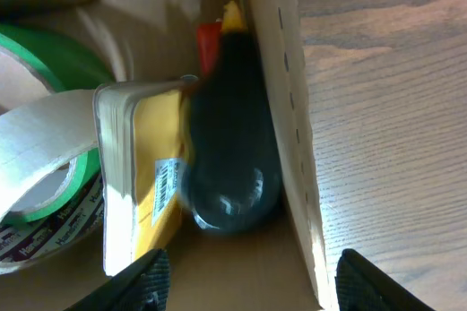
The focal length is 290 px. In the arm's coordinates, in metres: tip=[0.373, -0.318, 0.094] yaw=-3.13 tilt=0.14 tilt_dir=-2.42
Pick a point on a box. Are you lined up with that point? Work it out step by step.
Box: pixel (249, 277)
Spot straight below the gripper: (239, 206)
Gap right in the picture ≈ 0.004 m
Gap up in the picture ≈ -0.032 m
Picture right, in the arm's axes = (cos(yaw), sin(yaw)) = (cos(-3.13), sin(-3.13)) = (-1.000, -0.012)
Picture up, in the arm's axes = (-sin(yaw), cos(yaw)) = (0.012, -1.000)
Move = gap right × picture right + gap up × picture up = 0.004 × (-1.000, -0.012) + (-0.032) × (0.012, -1.000) = (-0.004, 0.032) m
Goal = tip + move = (0.373, -0.318) + (-0.004, 0.032) = (0.369, -0.286) m
Length of the move = √((-0.004)² + 0.032²) = 0.032 m
Lined up (within 0.02 m)? 0.032 ≥ 0.02, so no
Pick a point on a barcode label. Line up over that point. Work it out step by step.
Barcode label: pixel (168, 166)
Spot straight below the gripper: (239, 206)
Gap right in the picture ≈ -0.030 m
Gap up in the picture ≈ 0.019 m
Picture right, in the arm's axes = (cos(yaw), sin(yaw)) = (cos(-3.13), sin(-3.13)) = (-1.000, -0.012)
Picture up, in the arm's axes = (-sin(yaw), cos(yaw)) = (0.012, -1.000)
Move = gap right × picture right + gap up × picture up = -0.030 × (-1.000, -0.012) + 0.019 × (0.012, -1.000) = (0.030, -0.019) m
Goal = tip + move = (0.373, -0.318) + (0.030, -0.019) = (0.403, -0.337) m
Length of the move = √(0.030² + (-0.019)²) = 0.036 m
Lined up already (within 0.02 m)? 0.036 ≥ 0.02, so no
